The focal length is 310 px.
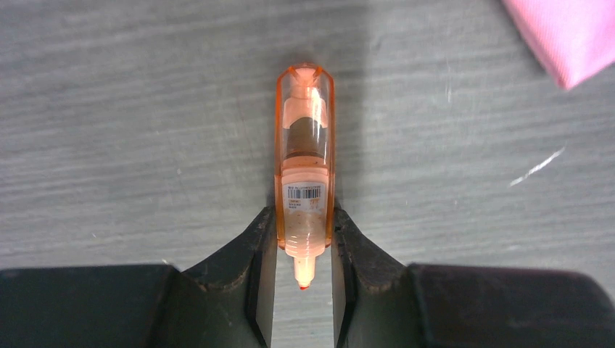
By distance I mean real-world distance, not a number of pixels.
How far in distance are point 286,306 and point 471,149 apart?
134mm

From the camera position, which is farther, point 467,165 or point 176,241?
point 176,241

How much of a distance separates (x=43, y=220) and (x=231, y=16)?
14.0 centimetres

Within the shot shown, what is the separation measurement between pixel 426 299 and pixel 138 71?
0.405 feet

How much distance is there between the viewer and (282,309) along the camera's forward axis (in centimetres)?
19.0

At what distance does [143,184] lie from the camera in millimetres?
143

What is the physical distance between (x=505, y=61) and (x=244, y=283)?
116 mm

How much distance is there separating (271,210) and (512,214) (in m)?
0.115

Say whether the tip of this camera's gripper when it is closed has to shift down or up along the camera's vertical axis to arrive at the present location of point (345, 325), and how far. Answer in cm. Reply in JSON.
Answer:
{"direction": "down", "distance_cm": 1.7}

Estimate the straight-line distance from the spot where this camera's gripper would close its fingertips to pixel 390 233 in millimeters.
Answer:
46

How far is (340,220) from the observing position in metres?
0.121

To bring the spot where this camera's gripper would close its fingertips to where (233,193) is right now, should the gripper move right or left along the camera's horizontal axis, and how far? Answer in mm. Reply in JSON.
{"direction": "left", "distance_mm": 31}

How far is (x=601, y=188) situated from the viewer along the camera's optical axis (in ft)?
0.462

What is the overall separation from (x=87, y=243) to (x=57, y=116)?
0.072m

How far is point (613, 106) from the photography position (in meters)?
0.121

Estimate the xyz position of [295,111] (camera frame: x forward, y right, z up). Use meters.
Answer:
(0.109, -0.004, 0.022)

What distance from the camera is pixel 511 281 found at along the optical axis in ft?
0.108

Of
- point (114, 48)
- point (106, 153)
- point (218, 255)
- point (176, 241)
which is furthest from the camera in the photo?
point (176, 241)

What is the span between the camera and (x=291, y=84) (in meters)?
0.107

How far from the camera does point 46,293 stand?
3.2 cm

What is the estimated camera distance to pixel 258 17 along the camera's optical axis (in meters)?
0.105

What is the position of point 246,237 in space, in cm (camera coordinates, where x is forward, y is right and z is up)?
(10.1, -2.0, -2.0)

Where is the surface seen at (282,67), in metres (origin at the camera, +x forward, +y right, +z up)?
(0.114, -0.009, 0.040)

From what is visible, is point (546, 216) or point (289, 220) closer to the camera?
point (289, 220)

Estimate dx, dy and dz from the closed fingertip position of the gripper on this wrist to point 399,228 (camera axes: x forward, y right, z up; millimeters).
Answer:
(5, 48, -8)

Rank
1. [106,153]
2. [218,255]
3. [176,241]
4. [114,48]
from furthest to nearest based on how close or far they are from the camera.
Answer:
[176,241] > [106,153] > [114,48] > [218,255]

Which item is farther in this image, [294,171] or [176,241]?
[176,241]
